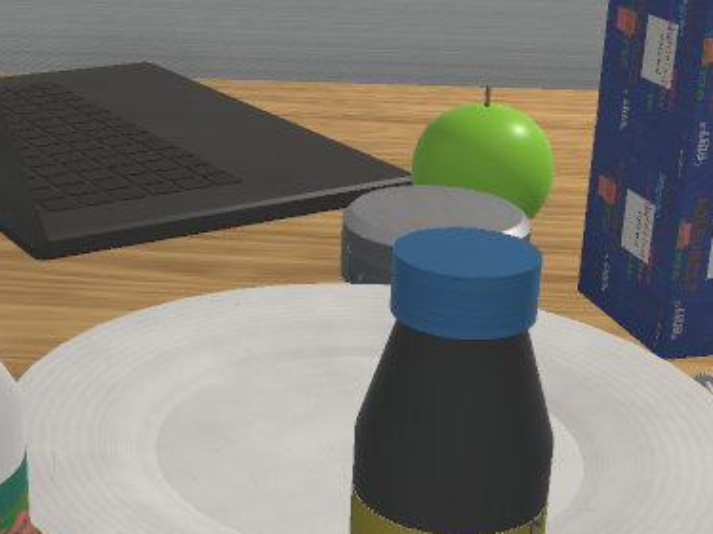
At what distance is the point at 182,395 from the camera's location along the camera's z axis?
1.647 feet

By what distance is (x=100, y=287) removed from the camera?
0.61m

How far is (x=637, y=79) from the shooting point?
1.861ft

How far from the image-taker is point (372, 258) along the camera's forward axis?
598mm

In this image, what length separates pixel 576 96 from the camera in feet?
3.28

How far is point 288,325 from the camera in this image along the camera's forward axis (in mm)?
555

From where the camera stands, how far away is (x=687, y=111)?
20.94 inches

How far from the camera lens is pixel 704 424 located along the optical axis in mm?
480

